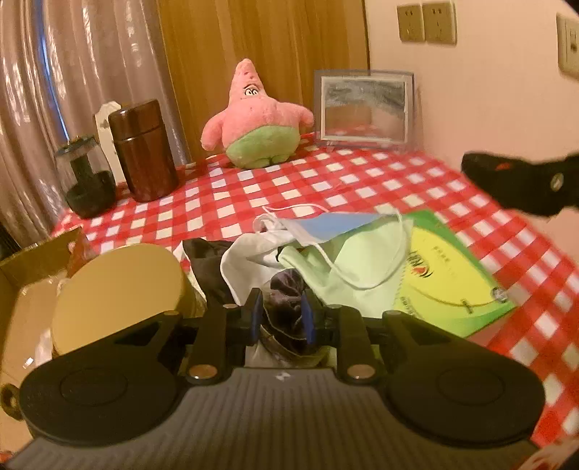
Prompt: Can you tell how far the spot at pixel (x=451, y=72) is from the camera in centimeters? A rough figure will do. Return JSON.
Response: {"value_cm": 37}

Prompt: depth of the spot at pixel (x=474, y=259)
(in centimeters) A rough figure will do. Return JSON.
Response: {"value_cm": 17}

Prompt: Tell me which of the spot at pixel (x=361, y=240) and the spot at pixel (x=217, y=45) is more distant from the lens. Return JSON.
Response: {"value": "spot at pixel (x=217, y=45)"}

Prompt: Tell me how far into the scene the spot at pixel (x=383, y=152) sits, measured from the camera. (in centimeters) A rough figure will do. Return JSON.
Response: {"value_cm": 53}

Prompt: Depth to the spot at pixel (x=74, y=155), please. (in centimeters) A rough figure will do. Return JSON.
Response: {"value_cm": 41}

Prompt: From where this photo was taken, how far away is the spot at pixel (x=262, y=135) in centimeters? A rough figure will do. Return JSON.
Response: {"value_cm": 48}

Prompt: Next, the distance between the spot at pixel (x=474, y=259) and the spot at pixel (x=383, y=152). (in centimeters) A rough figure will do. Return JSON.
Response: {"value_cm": 42}

